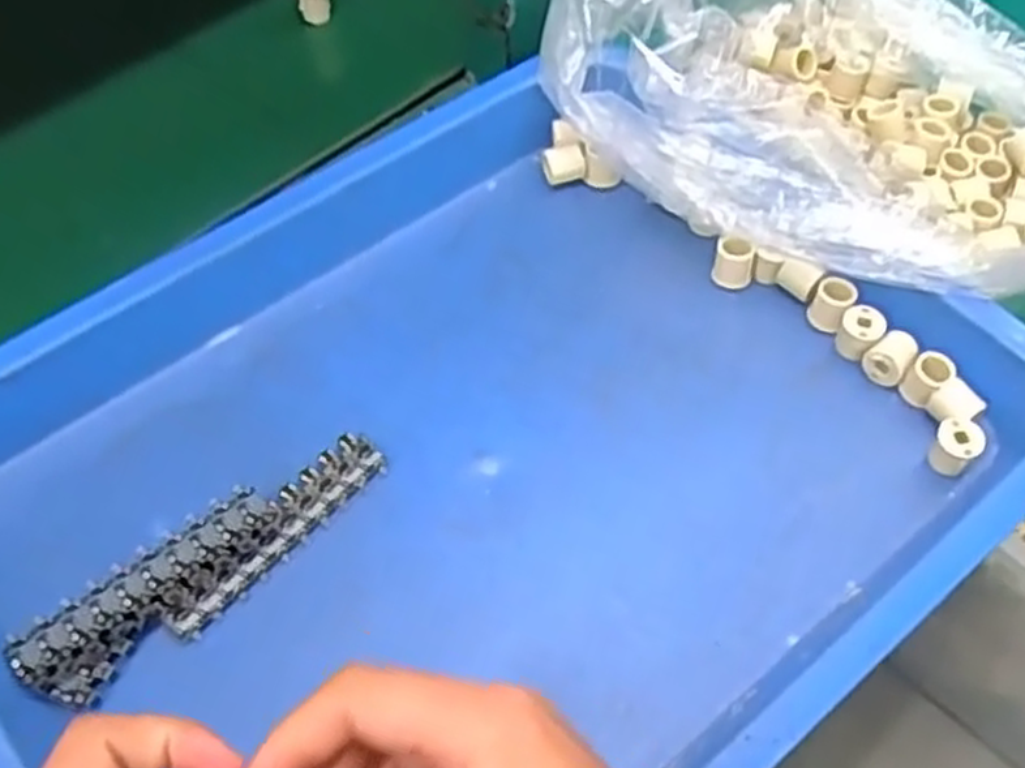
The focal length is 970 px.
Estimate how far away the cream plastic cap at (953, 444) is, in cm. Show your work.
Edge pixels: (953, 418), (953, 477)
Real size ≈ 2.7 cm
Apparent size = 477 − 418 = 59 px
Depth = focal length × real size ÷ apparent size = 970 × 2.7 ÷ 59 = 44.4 cm
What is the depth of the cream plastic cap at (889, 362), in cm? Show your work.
Edge pixels: (906, 332), (871, 382)
Real size ≈ 2.9 cm
Apparent size = √((906 − 871)² + (382 − 332)²) = 61 px
Depth = focal length × real size ÷ apparent size = 970 × 2.9 ÷ 61 = 46.1 cm
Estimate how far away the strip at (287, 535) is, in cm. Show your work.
Edge pixels: (169, 628), (376, 445)
Real size ≈ 11.5 cm
Apparent size = √((376 − 169)² + (628 − 445)²) = 276 px
Depth = focal length × real size ÷ apparent size = 970 × 11.5 ÷ 276 = 40.4 cm
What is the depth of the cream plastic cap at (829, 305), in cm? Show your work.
Edge pixels: (847, 279), (814, 328)
Real size ≈ 2.9 cm
Apparent size = √((847 − 814)² + (328 − 279)²) = 59 px
Depth = focal length × real size ÷ apparent size = 970 × 2.9 ÷ 59 = 47.7 cm
